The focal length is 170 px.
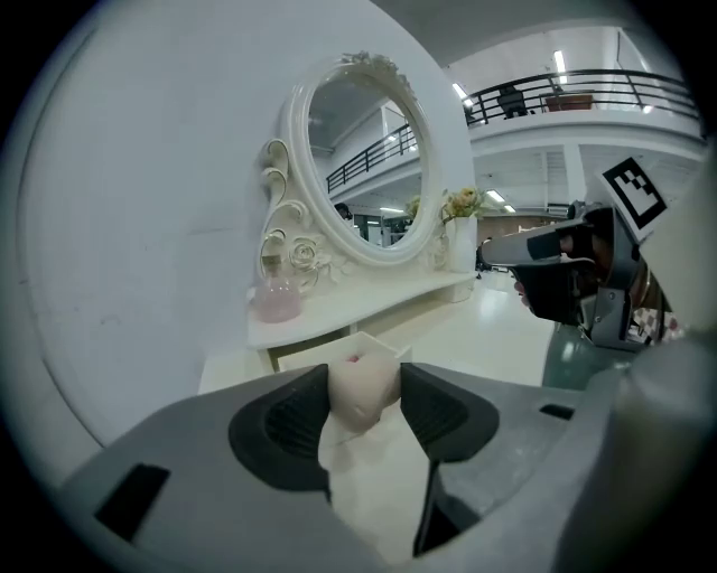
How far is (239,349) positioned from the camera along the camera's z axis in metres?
0.31

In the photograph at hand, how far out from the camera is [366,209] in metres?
4.66

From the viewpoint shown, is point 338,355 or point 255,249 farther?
point 255,249

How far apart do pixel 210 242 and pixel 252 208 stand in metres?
0.11

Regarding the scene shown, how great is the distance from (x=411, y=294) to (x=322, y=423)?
33.1 centimetres

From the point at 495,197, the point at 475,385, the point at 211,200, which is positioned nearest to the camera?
the point at 475,385

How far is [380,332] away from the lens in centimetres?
38.3

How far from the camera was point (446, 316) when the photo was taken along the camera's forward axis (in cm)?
44.2

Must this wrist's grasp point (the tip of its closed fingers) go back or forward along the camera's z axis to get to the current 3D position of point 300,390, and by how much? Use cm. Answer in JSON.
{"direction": "back", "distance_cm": 4.5}

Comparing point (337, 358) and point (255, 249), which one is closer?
point (337, 358)

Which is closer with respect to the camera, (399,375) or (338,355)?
(399,375)

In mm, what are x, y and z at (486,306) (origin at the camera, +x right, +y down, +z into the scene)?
(416, 72, 477)

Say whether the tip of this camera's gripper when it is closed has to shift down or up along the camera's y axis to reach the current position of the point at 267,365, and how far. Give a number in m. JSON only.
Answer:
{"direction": "down", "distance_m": 0.071}

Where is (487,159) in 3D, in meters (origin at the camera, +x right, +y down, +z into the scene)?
(2.190, -2.148, 2.080)

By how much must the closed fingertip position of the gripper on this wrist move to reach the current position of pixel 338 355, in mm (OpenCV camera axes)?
(-42, 62, 150)

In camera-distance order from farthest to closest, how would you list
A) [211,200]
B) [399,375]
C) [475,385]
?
1. [211,200]
2. [399,375]
3. [475,385]

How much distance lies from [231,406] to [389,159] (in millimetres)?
4935

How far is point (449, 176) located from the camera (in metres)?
0.59

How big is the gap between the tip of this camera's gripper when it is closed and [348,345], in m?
0.17

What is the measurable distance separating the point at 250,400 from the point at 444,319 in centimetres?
46.4

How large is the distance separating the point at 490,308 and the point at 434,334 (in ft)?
0.87

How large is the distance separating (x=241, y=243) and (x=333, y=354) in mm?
273

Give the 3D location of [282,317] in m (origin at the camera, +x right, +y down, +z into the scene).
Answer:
(-0.122, 0.052, 0.251)

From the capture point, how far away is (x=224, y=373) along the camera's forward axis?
0.24 metres

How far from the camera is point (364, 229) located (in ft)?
15.34

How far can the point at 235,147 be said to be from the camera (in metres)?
0.23

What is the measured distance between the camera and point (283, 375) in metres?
0.07
